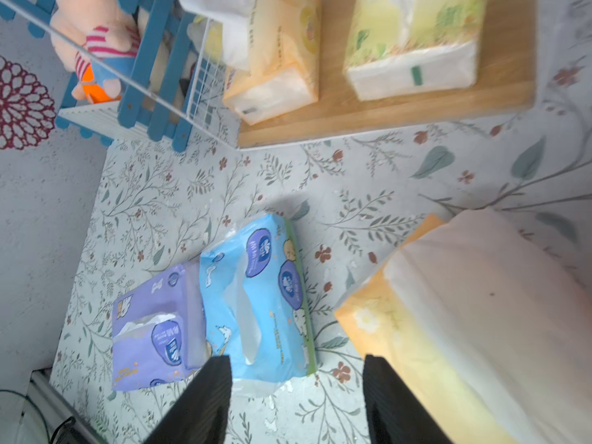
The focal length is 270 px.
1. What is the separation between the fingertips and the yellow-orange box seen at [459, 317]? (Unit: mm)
That's about 101 mm.
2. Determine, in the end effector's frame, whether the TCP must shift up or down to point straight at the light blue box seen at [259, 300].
The gripper should go down.
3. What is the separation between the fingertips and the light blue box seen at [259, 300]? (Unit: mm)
That's about 148 mm.
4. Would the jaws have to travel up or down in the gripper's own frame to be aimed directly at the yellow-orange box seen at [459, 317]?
It's down in the gripper's frame.
